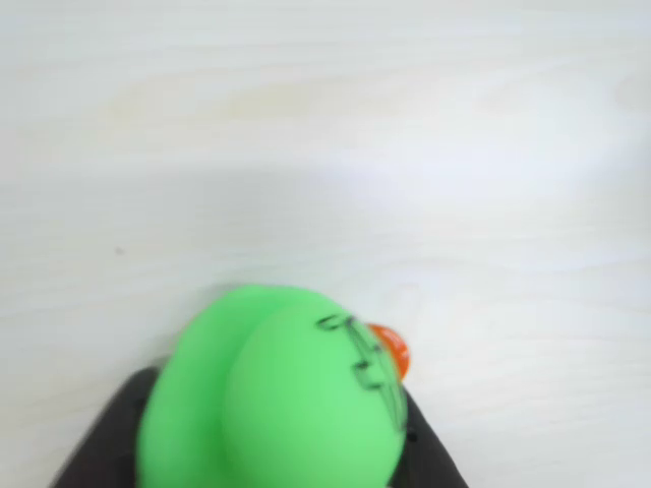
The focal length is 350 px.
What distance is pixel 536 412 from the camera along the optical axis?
11.1 centimetres

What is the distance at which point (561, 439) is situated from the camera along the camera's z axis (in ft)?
0.358

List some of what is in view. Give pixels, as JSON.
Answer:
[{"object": "duck", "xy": [276, 407]}]

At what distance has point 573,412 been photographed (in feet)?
0.367

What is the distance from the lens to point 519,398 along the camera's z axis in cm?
11.1

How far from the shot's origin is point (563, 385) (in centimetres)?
11.4
